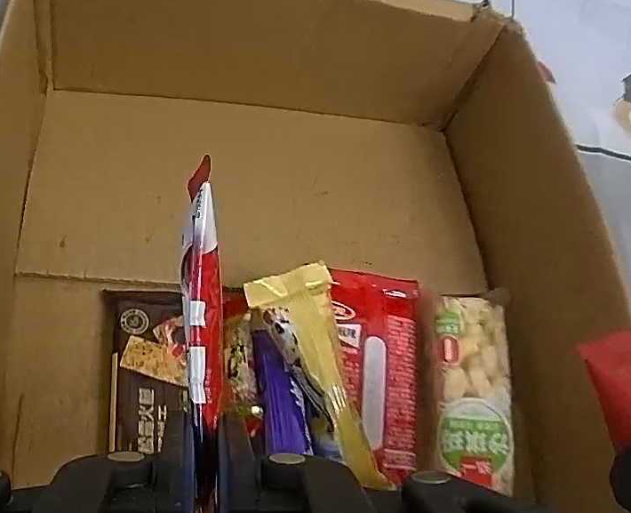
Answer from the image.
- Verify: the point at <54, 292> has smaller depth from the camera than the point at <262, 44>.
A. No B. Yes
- B
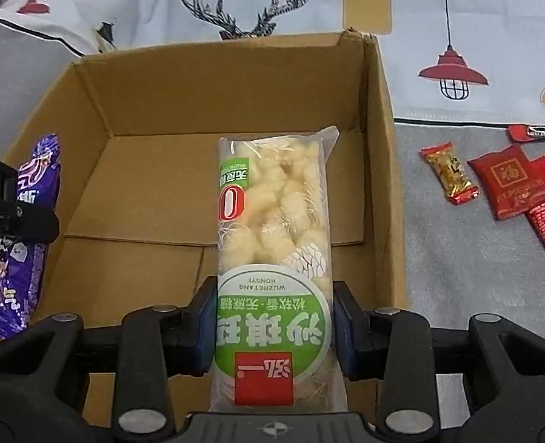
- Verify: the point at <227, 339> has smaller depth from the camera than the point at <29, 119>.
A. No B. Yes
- B
